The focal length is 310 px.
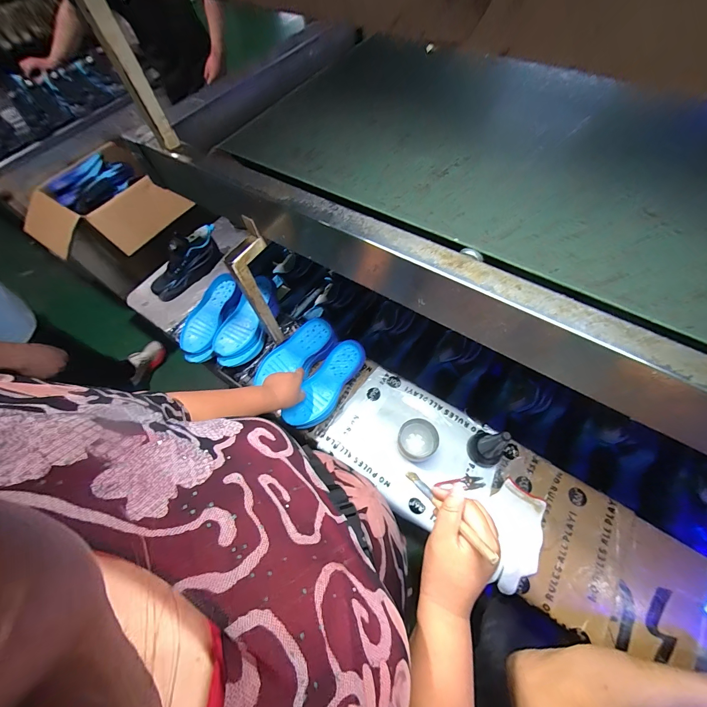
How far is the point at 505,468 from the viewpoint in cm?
64.5

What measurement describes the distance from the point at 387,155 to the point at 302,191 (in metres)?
0.16

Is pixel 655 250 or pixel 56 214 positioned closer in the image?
pixel 655 250

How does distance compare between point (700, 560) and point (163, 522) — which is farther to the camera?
point (700, 560)

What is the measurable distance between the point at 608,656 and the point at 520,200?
65.1 centimetres

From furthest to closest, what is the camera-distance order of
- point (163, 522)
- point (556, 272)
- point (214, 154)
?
point (214, 154) → point (556, 272) → point (163, 522)

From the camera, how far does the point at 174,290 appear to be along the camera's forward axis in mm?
918

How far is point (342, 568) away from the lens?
24.4 centimetres

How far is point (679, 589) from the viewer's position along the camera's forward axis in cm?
54.8

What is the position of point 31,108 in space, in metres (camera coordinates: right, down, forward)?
(-1.233, -0.939, 1.171)

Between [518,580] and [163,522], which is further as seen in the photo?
[518,580]

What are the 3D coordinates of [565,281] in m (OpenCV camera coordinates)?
(0.243, -0.083, 0.350)

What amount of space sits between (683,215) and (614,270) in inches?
5.80

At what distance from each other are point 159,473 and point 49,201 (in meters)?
1.48

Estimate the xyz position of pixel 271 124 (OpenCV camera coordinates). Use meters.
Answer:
(-0.151, -0.424, 0.565)

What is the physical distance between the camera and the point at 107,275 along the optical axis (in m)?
1.53

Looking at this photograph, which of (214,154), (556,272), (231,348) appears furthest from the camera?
(231,348)

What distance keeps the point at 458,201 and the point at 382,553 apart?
464mm

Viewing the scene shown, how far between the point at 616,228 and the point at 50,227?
1722 mm

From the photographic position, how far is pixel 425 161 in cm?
47.1

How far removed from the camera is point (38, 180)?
1.13m

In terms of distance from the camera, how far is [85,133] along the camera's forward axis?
1220mm

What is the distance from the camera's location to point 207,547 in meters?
0.20
